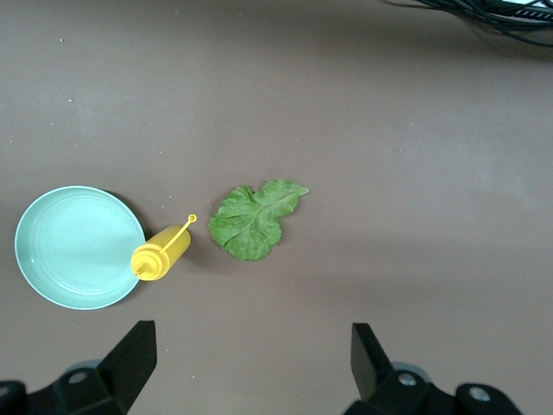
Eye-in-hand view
How far forward must the end effector still travel before its fingertips come level with the yellow squeeze bottle? roughly 0.237 m
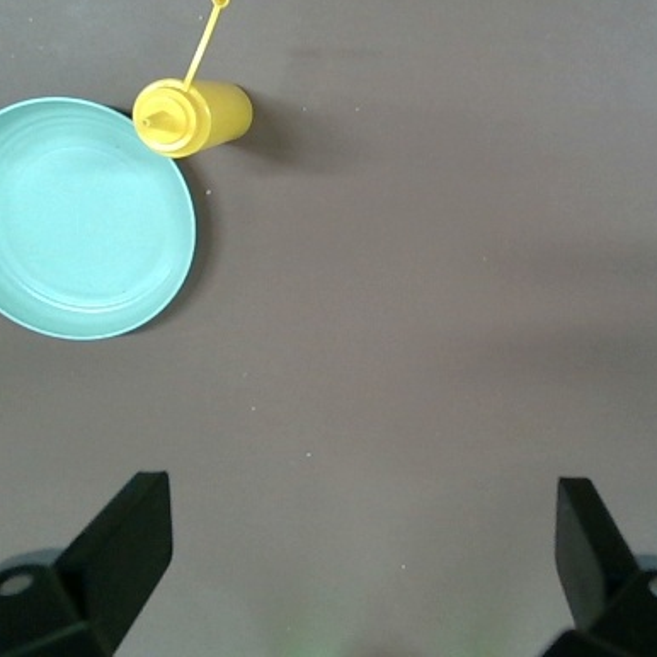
How far forward must the end effector still travel before its fingertips come level with the yellow squeeze bottle? roughly 0.244 m
